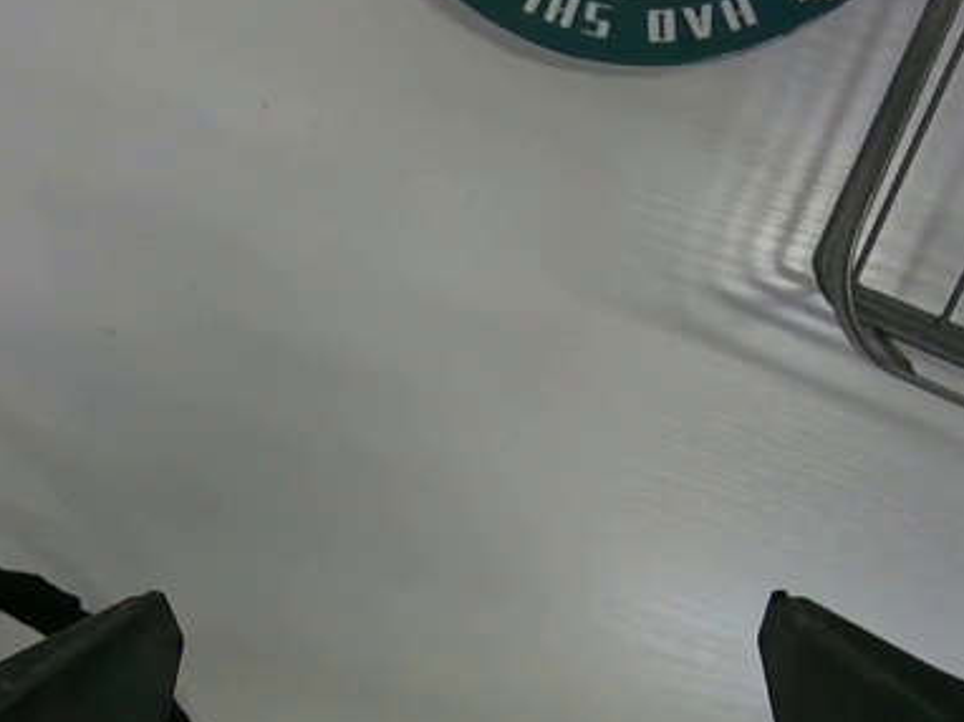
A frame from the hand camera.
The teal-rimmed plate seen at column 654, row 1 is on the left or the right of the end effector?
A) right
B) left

A

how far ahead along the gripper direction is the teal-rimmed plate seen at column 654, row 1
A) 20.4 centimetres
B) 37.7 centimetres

A

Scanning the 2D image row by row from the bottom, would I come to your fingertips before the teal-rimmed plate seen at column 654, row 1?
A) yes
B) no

A

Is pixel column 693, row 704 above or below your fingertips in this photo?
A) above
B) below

B

